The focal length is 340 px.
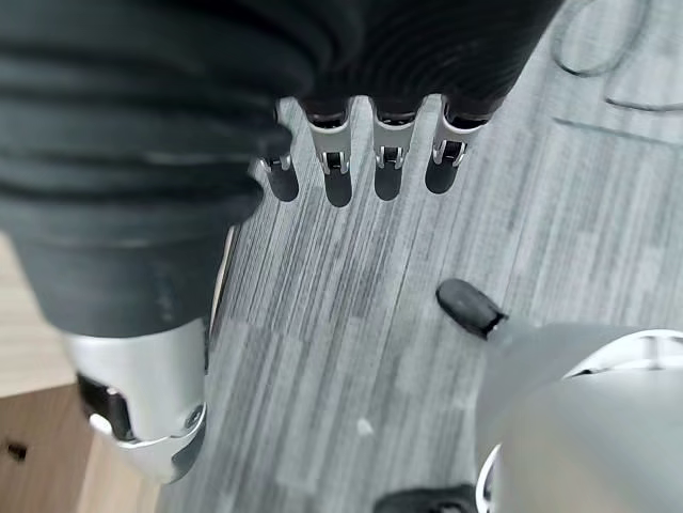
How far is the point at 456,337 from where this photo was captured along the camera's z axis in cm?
53.8

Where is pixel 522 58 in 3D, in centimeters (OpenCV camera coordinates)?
(4.3, -4.7, 7.4)

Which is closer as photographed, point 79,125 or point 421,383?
point 79,125

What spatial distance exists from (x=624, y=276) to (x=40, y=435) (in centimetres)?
86.4

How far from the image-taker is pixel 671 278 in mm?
495

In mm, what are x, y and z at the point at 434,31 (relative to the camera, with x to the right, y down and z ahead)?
(20, -44, 61)

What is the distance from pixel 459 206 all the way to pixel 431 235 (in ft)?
0.215

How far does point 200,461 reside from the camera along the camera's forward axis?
0.577 m

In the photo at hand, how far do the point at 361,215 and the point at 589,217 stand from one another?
0.356 meters

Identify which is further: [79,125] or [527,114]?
[527,114]

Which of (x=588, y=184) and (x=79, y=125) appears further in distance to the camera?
(x=588, y=184)

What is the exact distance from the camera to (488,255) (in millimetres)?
542

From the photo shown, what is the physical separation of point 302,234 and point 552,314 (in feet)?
1.373

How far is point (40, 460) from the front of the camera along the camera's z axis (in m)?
0.440

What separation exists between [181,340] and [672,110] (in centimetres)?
77.6

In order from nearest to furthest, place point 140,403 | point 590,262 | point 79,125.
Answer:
point 79,125 < point 140,403 < point 590,262

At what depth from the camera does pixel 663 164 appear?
0.514 m

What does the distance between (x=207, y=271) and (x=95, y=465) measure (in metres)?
0.527

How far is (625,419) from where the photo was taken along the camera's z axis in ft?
0.567

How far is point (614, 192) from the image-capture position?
1.714ft

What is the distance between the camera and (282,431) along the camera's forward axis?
0.566 metres

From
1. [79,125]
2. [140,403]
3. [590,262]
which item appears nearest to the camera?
[79,125]

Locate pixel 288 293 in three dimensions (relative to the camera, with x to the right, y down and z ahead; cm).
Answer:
(-6.5, 3.8, 58.6)
